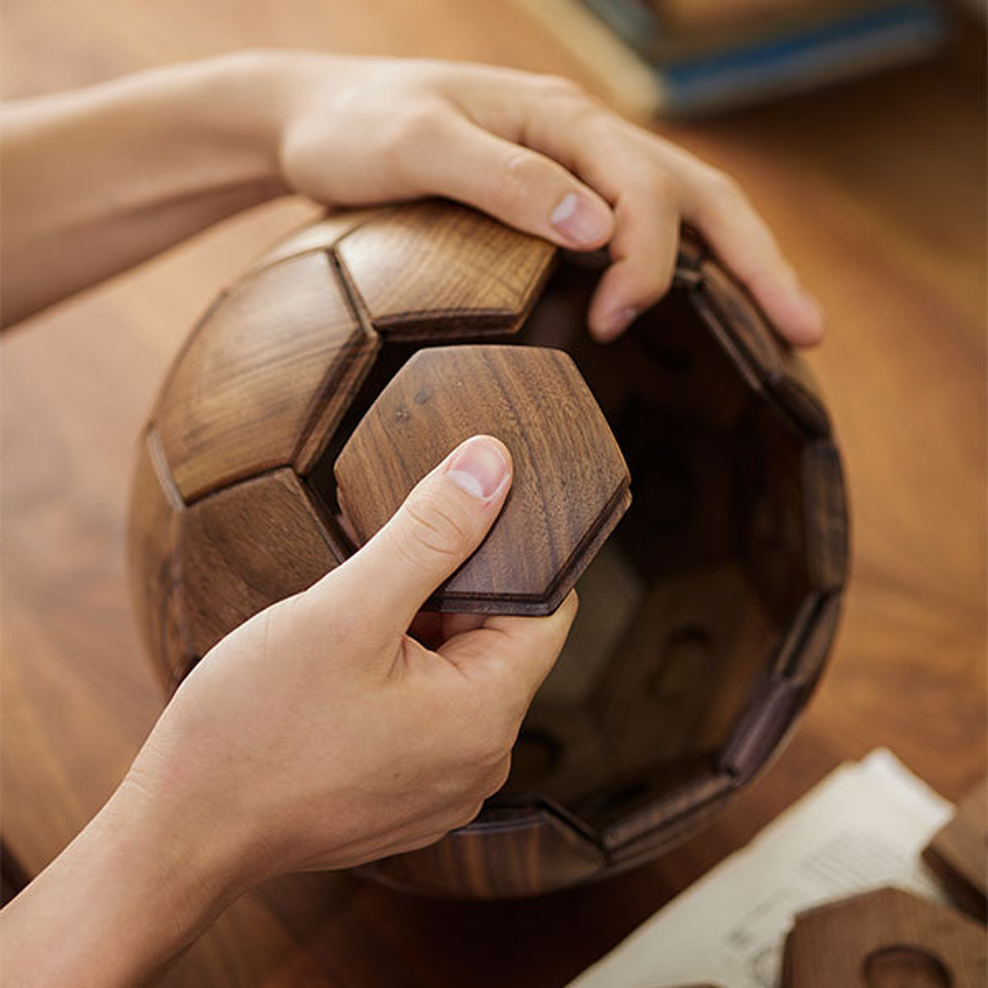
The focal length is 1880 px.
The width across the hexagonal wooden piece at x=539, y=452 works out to 71 millimetres.
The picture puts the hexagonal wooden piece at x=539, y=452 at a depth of 501 millimetres.
